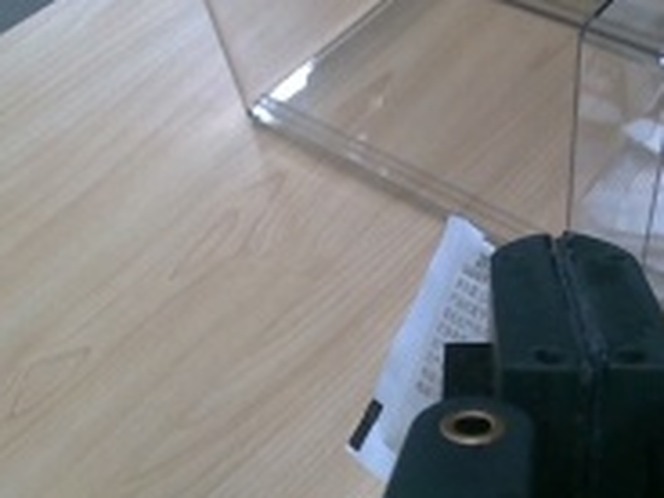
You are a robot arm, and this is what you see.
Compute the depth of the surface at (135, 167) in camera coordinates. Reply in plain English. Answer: From the lens, the surface at (135, 167) is about 34.3 centimetres away.
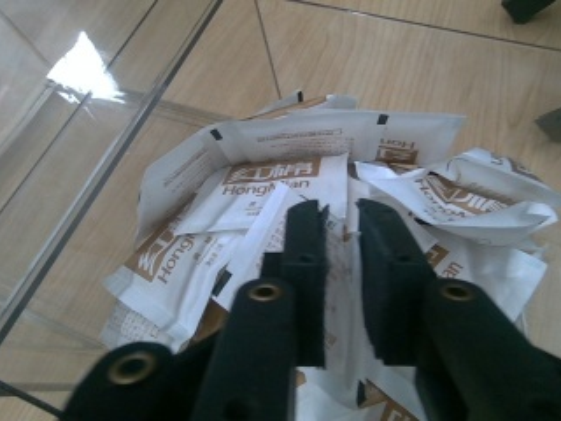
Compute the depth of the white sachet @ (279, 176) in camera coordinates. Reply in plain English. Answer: From the lens, the white sachet @ (279, 176) is about 16.0 centimetres away.
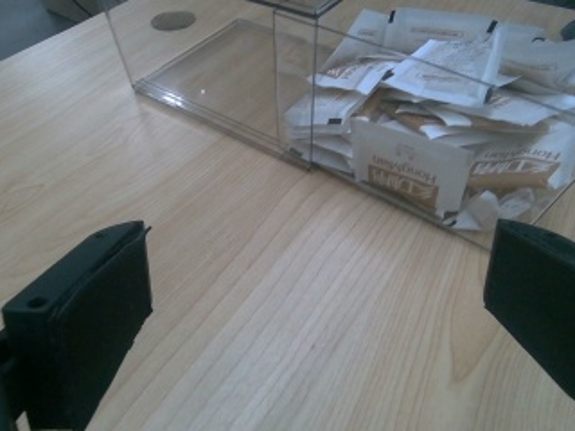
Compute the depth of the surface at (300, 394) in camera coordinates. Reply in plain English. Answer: From the lens, the surface at (300, 394) is about 18.3 centimetres away.
